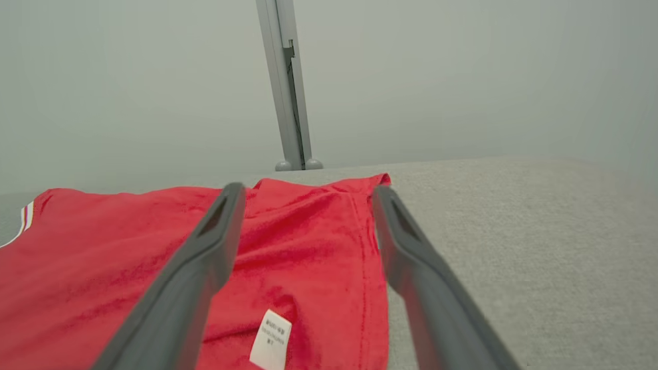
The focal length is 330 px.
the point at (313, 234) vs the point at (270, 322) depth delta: 8 cm.
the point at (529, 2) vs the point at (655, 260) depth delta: 31 cm.
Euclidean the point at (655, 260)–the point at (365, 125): 52 cm.
